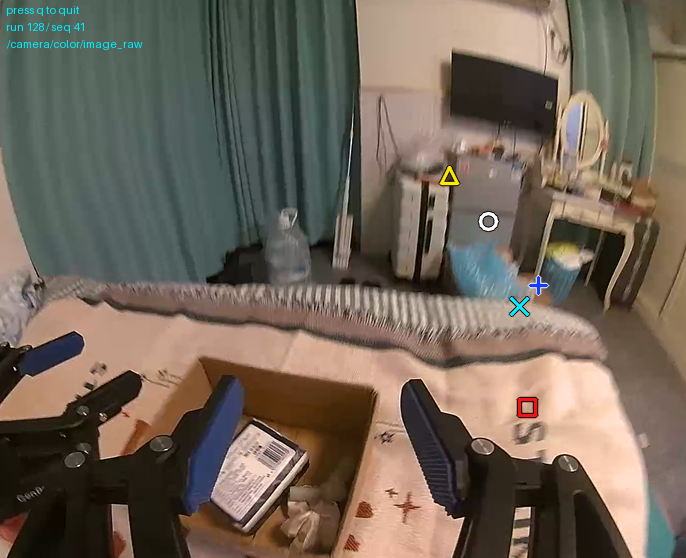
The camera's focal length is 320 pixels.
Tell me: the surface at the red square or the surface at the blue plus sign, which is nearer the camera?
surface at the red square
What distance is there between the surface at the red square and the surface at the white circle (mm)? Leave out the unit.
1469
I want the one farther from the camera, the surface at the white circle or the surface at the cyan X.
surface at the white circle
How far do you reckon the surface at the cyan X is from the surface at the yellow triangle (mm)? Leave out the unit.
1206
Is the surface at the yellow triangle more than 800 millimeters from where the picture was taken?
yes
